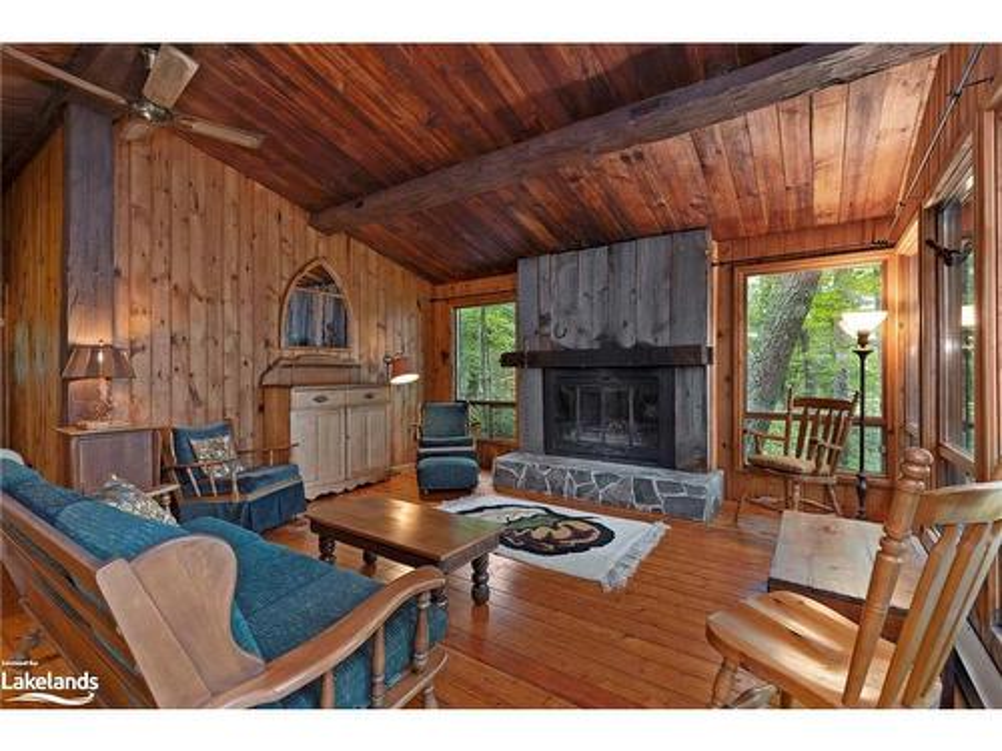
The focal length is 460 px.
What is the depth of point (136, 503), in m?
1.855
